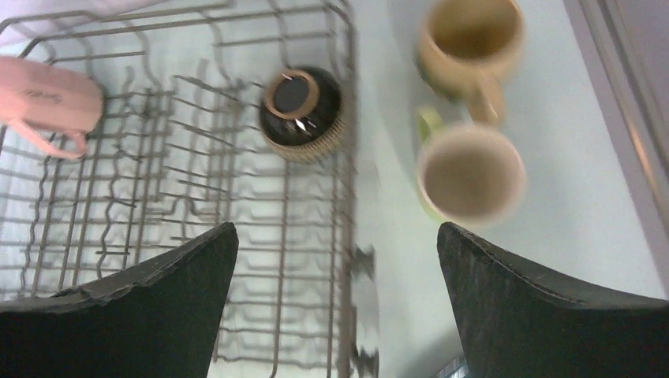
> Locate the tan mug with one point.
x=469, y=35
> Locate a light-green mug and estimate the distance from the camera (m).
x=471, y=173, 0.298 metres
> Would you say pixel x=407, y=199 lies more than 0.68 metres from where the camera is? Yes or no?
No.
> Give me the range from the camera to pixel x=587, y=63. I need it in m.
~0.369 metres.
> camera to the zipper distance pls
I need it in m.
No zipper in view, so I can't say.
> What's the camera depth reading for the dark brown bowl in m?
~0.340 metres.
